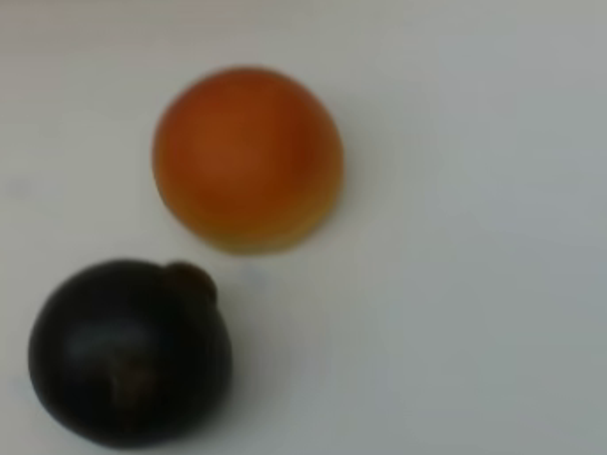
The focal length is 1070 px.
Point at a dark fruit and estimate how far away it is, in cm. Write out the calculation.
Pixel: (130, 346)
Edge pixels: (29, 354), (230, 354)
Size in pixels = 230 − 29 = 201 px
True size ≈ 6.1 cm
Distance from the camera = focal length × true size ÷ size in pixels = 1070 × 6.1 ÷ 201 = 32.5 cm
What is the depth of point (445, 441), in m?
0.366
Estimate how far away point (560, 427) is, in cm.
36.6
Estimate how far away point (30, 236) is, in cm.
40.5
